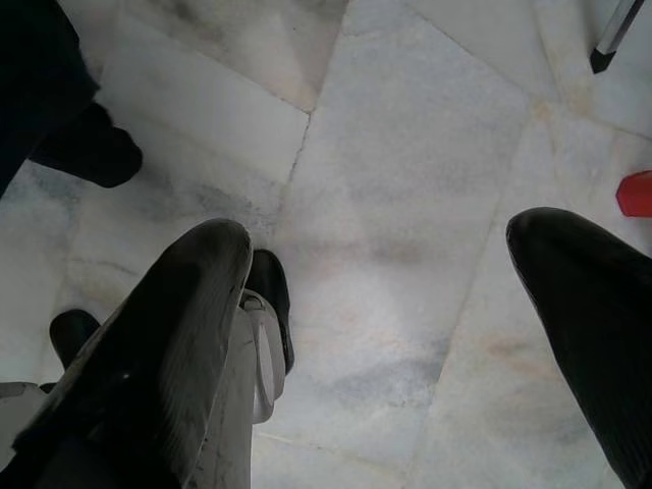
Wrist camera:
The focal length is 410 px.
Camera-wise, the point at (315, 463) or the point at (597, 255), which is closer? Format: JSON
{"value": "point at (597, 255)"}
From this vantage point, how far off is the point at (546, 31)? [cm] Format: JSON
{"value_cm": 63.8}
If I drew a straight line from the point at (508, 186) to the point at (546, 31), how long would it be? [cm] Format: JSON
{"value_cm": 24.7}
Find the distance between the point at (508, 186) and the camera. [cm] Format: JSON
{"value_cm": 65.1}
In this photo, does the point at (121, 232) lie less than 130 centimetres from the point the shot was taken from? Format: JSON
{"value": true}
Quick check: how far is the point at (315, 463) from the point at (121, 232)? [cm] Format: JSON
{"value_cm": 46.9}
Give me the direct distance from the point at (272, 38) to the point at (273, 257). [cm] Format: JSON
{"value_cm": 32.3}
